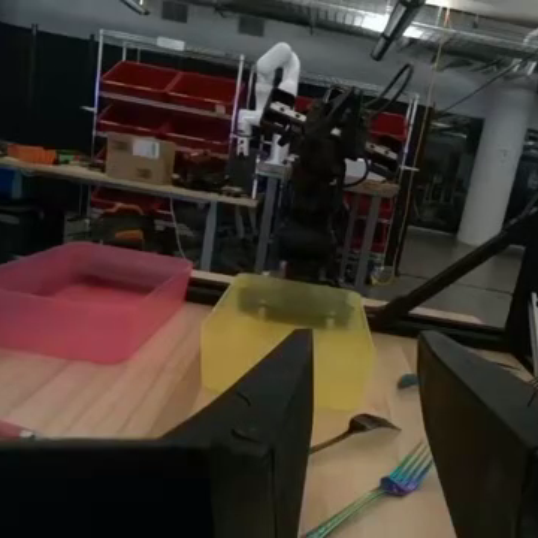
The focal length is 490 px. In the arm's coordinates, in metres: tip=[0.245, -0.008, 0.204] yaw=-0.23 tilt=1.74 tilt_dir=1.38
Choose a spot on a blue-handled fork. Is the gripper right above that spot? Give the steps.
Blue-handled fork: at (401, 483)
Where the gripper would land: below the image
Offset right in the image ≈ 0.085 m
Offset up in the image ≈ 0.267 m
Image right, in the arm's axes = (cos(yaw), sin(yaw)) = (cos(-0.23), sin(-0.23)) = (0.974, -0.228)
Image up, in the arm's axes = (-sin(yaw), cos(yaw)) = (0.228, 0.974)
Move = offset right × image right + offset up × image up = 0.085 × (0.974, -0.228) + 0.267 × (0.228, 0.974) = (0.144, 0.241) m
Goal = tip + move = (0.245, -0.008) + (0.144, 0.241) = (0.389, 0.233) m
Length of the move = √(0.144² + 0.241²) = 0.281 m
Lined up (within 0.02 m)? 0.281 ≥ 0.02, so no
